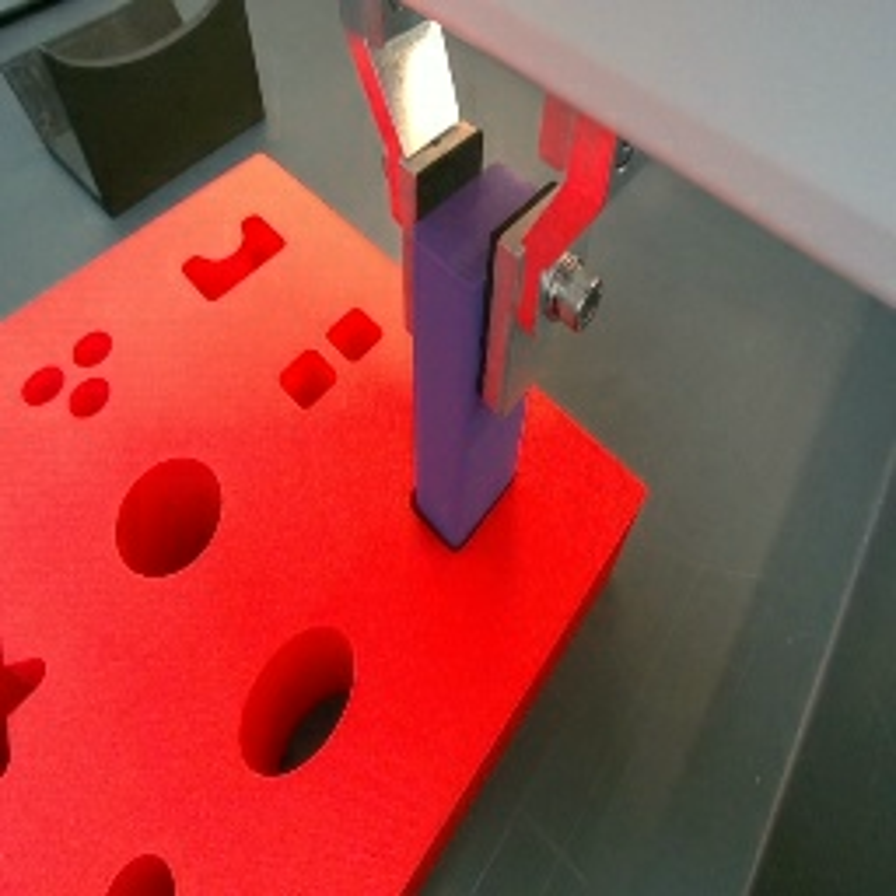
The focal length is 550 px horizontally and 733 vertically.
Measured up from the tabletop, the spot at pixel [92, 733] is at 5.1 centimetres.
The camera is 21.6 centimetres above the tabletop.
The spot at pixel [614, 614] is 0.0 centimetres above the tabletop.
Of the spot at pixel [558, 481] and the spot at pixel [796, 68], the spot at pixel [558, 481] is lower.
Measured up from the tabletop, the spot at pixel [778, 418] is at 0.0 centimetres.
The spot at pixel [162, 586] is 5.1 centimetres above the tabletop.
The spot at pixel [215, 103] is 2.4 centimetres above the tabletop.
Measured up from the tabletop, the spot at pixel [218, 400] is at 5.1 centimetres.
